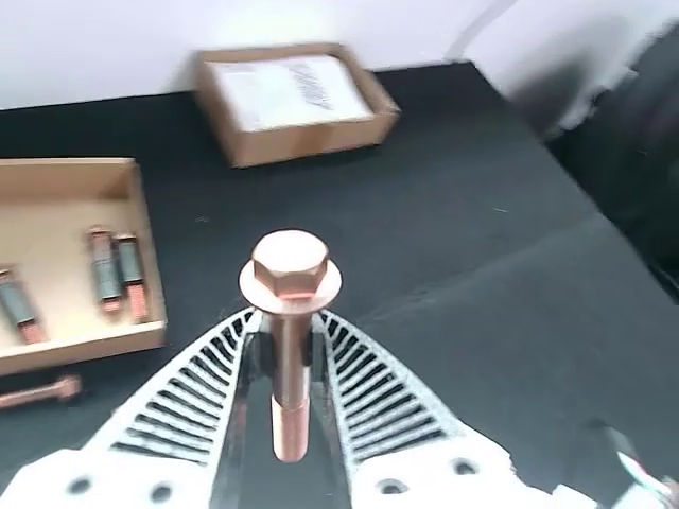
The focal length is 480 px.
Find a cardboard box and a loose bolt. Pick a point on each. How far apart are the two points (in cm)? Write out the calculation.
Cardboard box: at (146, 255), depth ≈ 40.1 cm
Loose bolt: at (38, 391), depth ≈ 32.4 cm
Difference across the image ≈ 10.0 cm
Depth difference = 40.1 - 32.4 = 7.7 cm
Distance = sqrt(difference across the image^2 + depth difference^2) = sqrt(10.0^2 + 7.7^2) = 12.6 cm
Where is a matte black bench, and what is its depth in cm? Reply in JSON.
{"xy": [476, 234], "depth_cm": 55.8}
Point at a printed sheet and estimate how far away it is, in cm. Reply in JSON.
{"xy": [286, 90], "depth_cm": 51.8}
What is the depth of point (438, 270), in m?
0.510
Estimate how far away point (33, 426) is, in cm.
31.4
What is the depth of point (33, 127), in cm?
42.8
